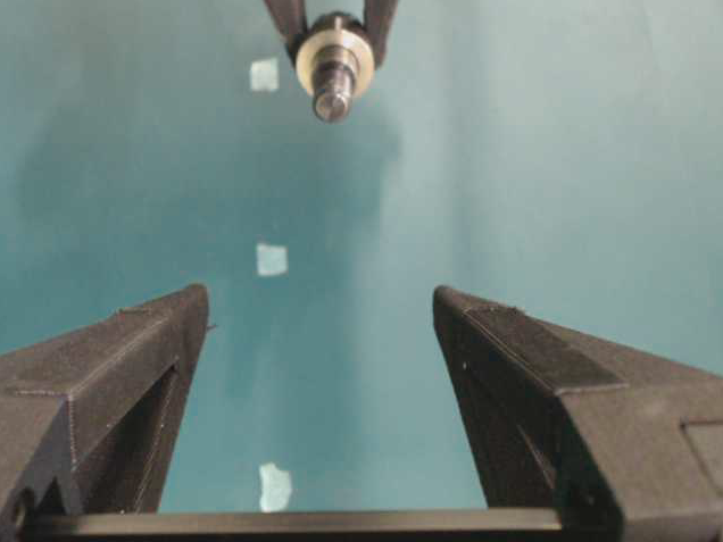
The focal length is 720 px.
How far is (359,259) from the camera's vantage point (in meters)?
0.290

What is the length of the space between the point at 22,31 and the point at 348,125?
0.148 meters

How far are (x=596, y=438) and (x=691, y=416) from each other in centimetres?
1.2

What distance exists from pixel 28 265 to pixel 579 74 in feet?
0.799

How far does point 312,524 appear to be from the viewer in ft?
0.233

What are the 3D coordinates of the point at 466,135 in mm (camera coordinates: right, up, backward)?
(44, 57, -307)

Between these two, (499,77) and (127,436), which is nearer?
(127,436)

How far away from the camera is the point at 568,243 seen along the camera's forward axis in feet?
0.969

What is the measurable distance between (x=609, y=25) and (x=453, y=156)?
9.9 cm

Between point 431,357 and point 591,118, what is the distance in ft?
0.413

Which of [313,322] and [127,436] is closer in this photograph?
[127,436]

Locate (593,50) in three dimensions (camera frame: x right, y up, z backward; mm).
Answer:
(103, 98, -322)

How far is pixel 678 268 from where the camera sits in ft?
0.964

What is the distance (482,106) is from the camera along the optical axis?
1.019 ft

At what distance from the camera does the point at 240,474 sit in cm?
26.5

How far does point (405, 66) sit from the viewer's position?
0.314m

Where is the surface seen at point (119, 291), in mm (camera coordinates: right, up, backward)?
(-94, -8, -281)

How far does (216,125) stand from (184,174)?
1.00 inches

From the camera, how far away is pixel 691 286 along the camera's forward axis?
292mm

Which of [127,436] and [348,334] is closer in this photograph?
[127,436]

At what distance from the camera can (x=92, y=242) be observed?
285 mm
